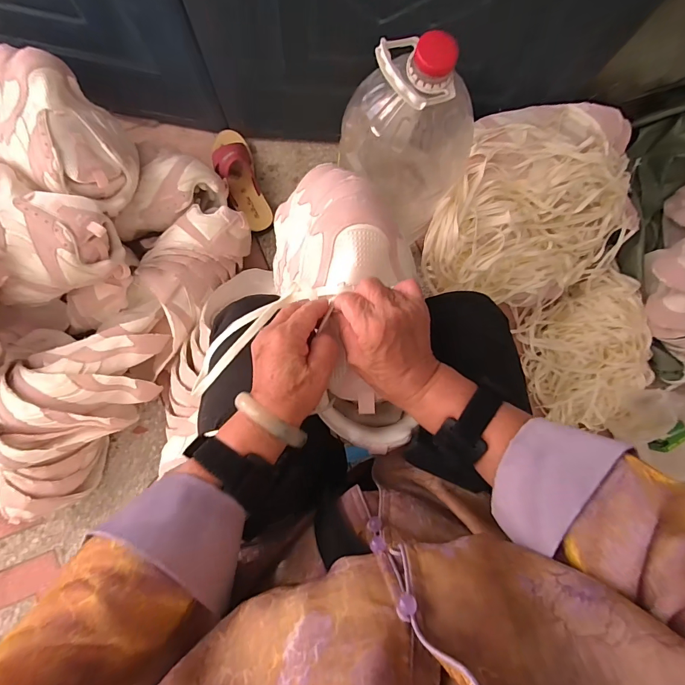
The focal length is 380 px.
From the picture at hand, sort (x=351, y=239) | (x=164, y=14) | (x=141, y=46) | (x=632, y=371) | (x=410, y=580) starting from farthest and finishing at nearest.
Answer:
1. (x=632, y=371)
2. (x=141, y=46)
3. (x=164, y=14)
4. (x=351, y=239)
5. (x=410, y=580)

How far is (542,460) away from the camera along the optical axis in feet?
0.85

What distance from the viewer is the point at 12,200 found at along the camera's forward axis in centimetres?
55.1

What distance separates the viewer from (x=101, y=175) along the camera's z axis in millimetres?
582

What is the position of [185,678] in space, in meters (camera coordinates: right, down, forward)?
(-0.083, 0.177, 0.201)

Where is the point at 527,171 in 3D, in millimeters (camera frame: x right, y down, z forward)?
(318, -293, 654)

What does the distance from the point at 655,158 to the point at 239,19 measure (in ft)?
2.93

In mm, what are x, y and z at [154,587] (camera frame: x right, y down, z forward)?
(-110, 143, 224)

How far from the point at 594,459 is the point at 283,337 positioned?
229 mm

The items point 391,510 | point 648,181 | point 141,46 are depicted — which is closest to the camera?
point 391,510

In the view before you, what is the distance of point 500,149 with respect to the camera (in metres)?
0.63

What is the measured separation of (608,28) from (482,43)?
0.581 ft

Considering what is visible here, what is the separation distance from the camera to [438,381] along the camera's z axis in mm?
307

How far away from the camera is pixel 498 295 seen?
2.283 feet

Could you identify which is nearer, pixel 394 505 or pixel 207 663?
pixel 207 663

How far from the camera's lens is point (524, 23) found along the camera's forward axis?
579 millimetres

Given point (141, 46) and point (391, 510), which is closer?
point (391, 510)

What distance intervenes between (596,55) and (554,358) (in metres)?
0.54

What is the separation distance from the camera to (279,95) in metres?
0.70

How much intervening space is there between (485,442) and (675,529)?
11.3 centimetres

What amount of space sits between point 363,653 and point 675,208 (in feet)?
3.51

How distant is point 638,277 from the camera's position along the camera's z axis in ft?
2.71

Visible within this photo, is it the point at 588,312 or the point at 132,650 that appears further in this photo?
the point at 588,312
